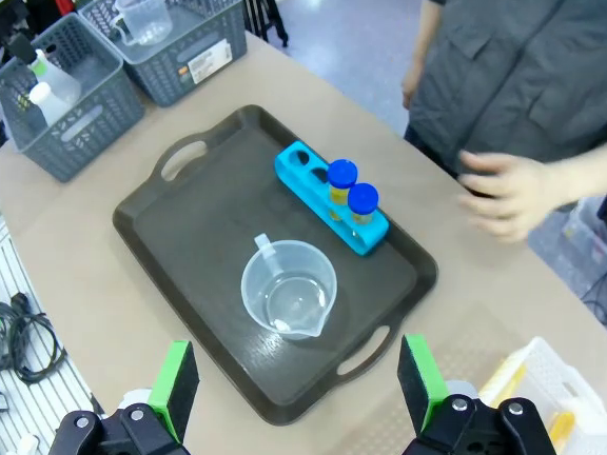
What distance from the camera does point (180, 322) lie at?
1.587ft

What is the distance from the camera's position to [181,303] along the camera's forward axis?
47.7 centimetres

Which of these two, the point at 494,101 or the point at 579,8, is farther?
the point at 494,101

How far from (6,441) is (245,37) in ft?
3.08

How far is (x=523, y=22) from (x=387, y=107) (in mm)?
1403

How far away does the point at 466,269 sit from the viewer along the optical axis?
19.21 inches

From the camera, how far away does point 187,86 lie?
619mm

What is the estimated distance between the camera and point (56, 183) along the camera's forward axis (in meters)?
0.59

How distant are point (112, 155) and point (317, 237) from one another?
1.265 feet

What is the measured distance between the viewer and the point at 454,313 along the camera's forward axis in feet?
1.53

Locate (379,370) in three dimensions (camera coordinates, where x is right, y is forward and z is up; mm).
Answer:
(96, 446, -176)

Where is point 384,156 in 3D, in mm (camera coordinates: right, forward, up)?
(121, 561, 107)

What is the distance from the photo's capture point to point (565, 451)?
1.214 ft

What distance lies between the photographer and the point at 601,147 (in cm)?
39.3

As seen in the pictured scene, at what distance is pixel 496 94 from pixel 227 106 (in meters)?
0.43

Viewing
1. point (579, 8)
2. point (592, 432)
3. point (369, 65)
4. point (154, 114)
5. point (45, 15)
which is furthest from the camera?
point (369, 65)

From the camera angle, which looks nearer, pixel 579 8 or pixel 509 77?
pixel 579 8

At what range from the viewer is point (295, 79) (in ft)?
2.07

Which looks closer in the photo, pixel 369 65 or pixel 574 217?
pixel 574 217

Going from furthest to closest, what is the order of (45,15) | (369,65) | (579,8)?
1. (369,65)
2. (45,15)
3. (579,8)

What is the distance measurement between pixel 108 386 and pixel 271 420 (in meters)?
0.24

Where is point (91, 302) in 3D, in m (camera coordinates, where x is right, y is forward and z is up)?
(-0.314, 0.499, -0.110)

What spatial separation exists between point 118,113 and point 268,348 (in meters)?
0.45
